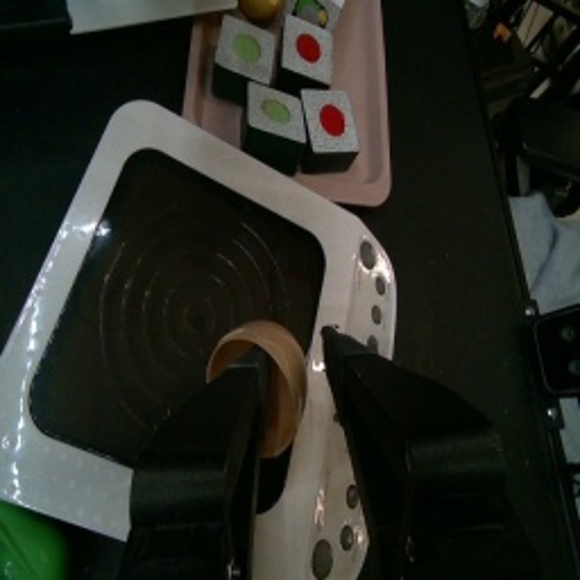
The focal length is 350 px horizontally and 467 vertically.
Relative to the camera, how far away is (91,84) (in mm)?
218

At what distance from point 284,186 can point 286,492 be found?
121 millimetres

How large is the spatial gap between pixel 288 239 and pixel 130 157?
0.088 metres

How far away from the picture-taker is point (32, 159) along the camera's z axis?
19.6 cm

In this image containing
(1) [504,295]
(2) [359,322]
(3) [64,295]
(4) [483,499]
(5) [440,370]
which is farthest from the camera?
(1) [504,295]

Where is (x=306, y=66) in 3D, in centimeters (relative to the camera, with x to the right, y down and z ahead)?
(1.6, -12.0, 24.8)

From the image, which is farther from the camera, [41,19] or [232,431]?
[41,19]

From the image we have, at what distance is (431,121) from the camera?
305 millimetres

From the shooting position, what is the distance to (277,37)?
266 mm

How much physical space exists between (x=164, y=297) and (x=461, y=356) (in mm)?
205

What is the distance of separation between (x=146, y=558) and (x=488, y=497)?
68 millimetres

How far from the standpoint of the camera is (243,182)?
0.637 ft

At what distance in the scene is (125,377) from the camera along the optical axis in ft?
0.511

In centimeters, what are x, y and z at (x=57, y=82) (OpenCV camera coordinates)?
(-13.7, -9.6, 21.1)

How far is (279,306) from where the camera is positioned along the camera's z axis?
7.29 inches

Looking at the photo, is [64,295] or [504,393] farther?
[504,393]

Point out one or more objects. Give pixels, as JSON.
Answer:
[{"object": "brown eggshell", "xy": [291, 384]}]

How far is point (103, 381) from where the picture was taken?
0.500 feet
